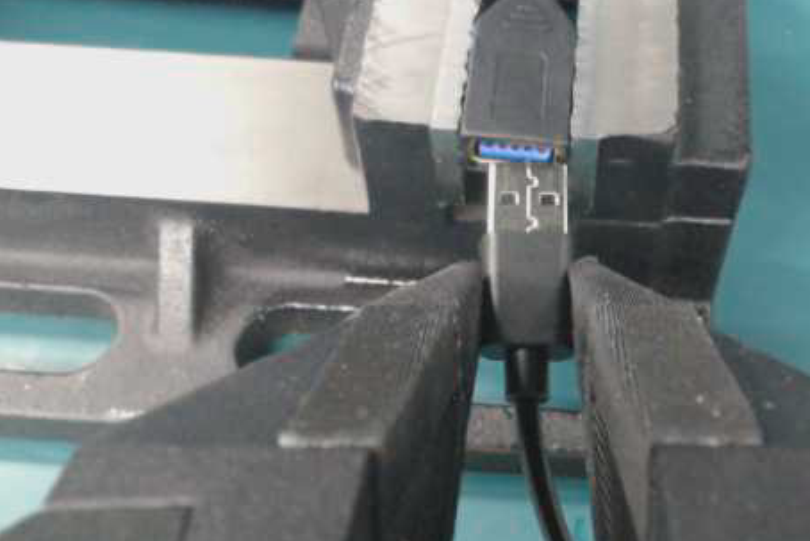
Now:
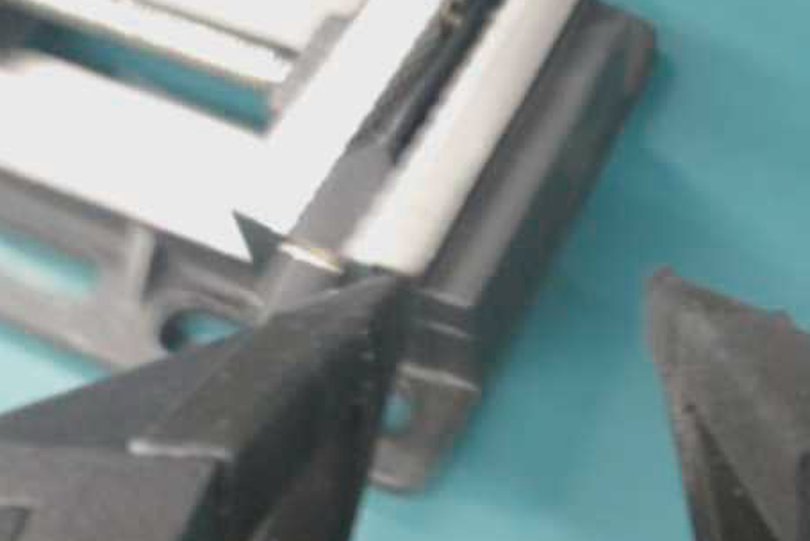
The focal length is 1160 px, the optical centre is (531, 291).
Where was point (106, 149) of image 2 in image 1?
[72, 133]
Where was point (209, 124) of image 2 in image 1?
[210, 66]
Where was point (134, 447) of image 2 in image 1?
on the gripper
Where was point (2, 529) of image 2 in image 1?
on the gripper
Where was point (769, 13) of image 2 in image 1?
out of view
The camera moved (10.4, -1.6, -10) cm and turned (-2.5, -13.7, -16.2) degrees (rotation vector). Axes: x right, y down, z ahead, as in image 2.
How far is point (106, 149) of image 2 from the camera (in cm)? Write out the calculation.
Match in image 1: (72, 133)
Lens distortion: small
With the camera's turn undone = (72, 133) rotated by (2.5, 13.7, 16.2) degrees = (429, 14)
Disparity in x = 429 − 106 = 323 px
Pixels from centre = 429 − 531 = -102 px
Depth = (focal length × move right − pixels from centre × move ahead) ÷ disparity = (1160 × 10.4 − (-102) × (-10)) ÷ 323 = (12064 − 1020) ÷ 323 = 11044 ÷ 323 = 34.2 cm
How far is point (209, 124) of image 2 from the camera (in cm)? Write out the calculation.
Match in image 1: (210, 66)
Lens distortion: small
With the camera's turn undone = (210, 66) rotated by (2.5, 13.7, 16.2) degrees = (570, -20)
Disparity in x = 570 − 209 = 361 px
Pixels from centre = 570 − 531 = 39 px
Depth = (focal length × move right − pixels from centre × move ahead) ÷ disparity = (1160 × 10.4 − 39 × (-10)) ÷ 361 = (12064 − (-390)) ÷ 361 = 12454 ÷ 361 = 34.5 cm
